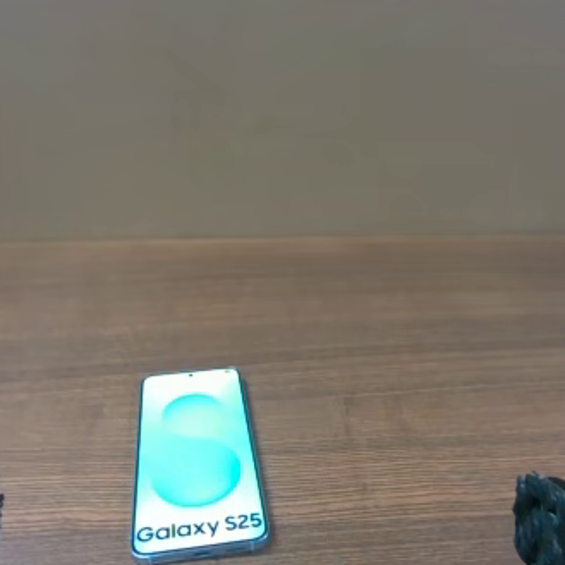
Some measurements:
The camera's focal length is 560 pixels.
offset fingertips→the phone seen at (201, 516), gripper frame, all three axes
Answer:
Shift 0.034 meters to the left, 0.153 meters down and 0.140 meters forward.
